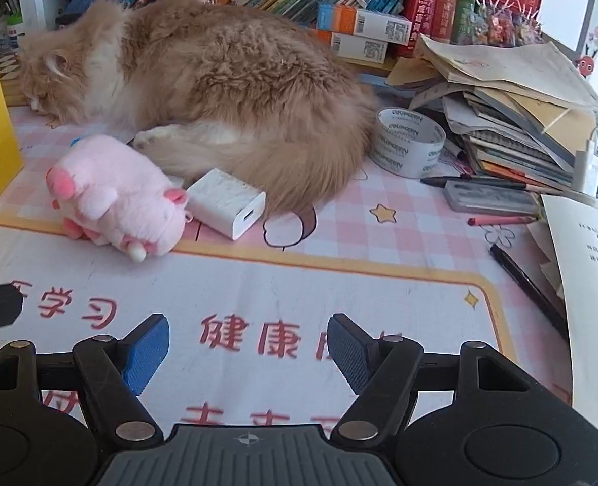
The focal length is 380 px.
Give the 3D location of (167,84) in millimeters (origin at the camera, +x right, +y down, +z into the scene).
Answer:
(-124, -154, 329)

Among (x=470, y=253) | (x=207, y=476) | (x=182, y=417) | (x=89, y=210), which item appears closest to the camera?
(x=207, y=476)

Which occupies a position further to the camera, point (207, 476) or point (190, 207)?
point (190, 207)

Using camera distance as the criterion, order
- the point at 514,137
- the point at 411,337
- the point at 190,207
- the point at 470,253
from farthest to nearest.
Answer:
1. the point at 514,137
2. the point at 470,253
3. the point at 190,207
4. the point at 411,337

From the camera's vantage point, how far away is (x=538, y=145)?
0.37m

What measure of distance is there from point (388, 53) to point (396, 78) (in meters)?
0.09

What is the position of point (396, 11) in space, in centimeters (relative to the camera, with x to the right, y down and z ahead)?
(17.2, -37.1, 52.0)

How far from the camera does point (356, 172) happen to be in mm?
370

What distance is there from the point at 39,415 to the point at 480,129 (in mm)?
456

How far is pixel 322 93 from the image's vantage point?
1.118 ft

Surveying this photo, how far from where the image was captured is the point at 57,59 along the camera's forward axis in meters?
0.35

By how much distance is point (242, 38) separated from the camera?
31.8 cm

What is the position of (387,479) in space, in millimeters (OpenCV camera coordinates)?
(14, 35, 48)

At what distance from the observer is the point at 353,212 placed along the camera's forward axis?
335mm

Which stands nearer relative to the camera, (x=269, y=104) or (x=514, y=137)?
(x=269, y=104)

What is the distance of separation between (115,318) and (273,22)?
12.86 inches

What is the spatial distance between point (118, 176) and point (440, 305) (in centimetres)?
25.2

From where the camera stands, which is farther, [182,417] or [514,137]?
[514,137]

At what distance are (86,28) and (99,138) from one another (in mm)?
271

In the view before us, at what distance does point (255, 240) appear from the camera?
296mm

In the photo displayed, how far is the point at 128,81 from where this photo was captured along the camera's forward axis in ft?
1.24

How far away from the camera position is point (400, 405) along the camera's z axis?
0.216 ft

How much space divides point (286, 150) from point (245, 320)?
157mm
